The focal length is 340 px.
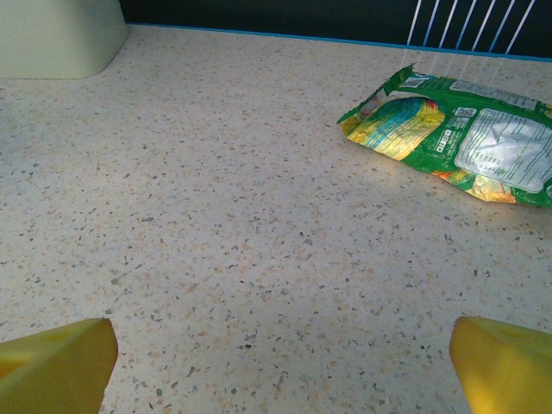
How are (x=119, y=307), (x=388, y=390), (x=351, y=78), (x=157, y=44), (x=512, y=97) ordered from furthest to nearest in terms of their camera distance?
(x=157, y=44), (x=351, y=78), (x=512, y=97), (x=119, y=307), (x=388, y=390)

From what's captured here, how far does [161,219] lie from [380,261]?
135 millimetres

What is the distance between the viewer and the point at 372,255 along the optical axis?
19.5cm

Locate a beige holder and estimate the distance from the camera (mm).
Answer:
(52, 35), 296 mm

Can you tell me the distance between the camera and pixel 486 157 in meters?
0.212

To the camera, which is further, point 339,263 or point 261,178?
point 261,178

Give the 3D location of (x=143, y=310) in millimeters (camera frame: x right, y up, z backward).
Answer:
(-69, -52, -173)

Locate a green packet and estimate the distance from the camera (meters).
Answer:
(466,139), 0.217 meters

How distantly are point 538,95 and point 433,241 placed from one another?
0.222m

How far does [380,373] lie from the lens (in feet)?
0.503

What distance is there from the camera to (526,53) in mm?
387

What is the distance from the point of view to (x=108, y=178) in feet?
0.777

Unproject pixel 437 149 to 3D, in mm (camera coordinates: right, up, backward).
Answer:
(106, 40, -221)

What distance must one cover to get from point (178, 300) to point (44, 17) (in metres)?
0.278

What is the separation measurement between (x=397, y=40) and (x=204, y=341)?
0.403m

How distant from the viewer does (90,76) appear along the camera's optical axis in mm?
331

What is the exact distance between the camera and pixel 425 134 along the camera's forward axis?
0.738 feet

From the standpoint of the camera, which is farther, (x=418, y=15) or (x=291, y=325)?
(x=418, y=15)

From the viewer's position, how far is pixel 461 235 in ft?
0.671
